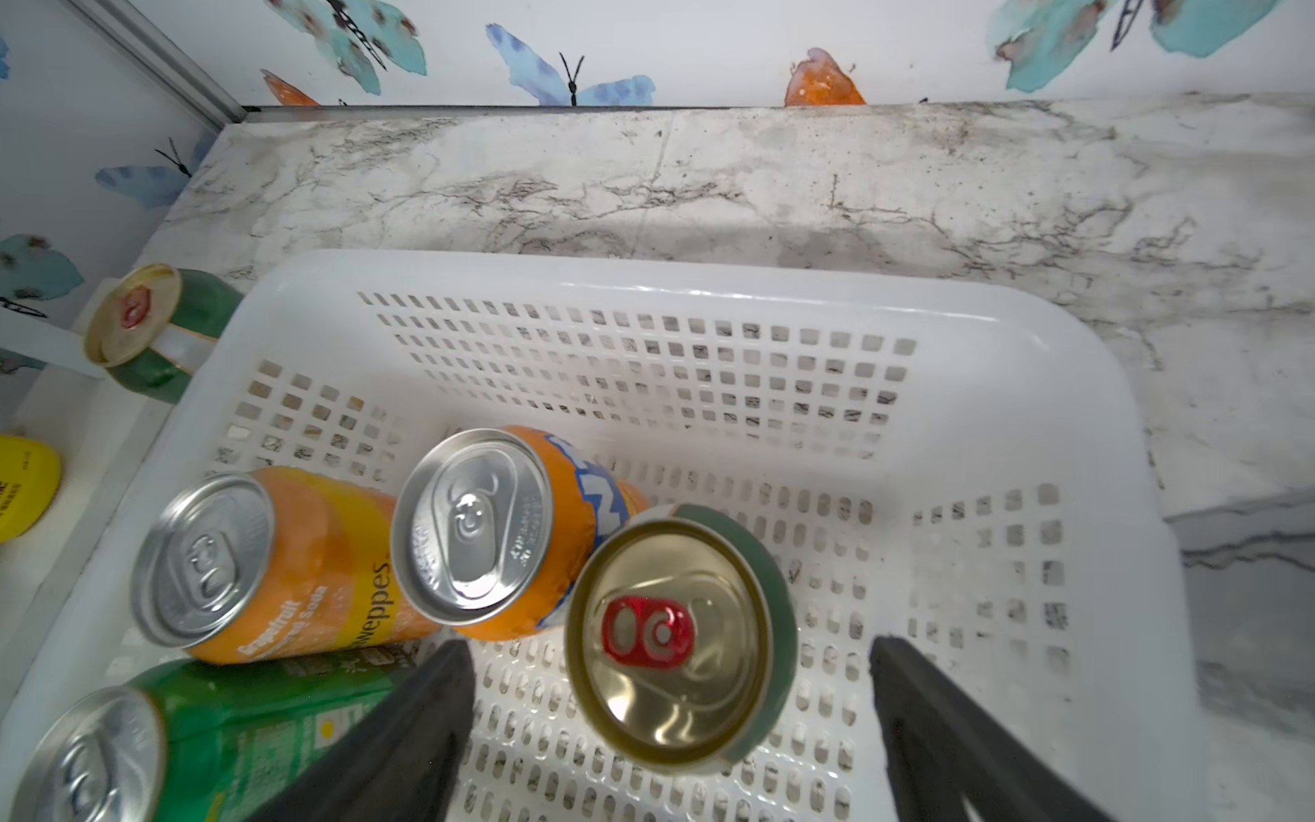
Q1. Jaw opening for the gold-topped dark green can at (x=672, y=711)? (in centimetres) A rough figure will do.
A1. Roughly 6 centimetres

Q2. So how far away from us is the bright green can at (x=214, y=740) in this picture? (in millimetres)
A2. Roughly 143 millimetres

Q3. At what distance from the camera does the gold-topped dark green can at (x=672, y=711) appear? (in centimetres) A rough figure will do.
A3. Roughly 11 centimetres

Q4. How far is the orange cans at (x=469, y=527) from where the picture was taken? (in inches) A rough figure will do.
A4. Roughly 5 inches

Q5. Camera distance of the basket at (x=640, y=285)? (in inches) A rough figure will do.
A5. Roughly 7 inches

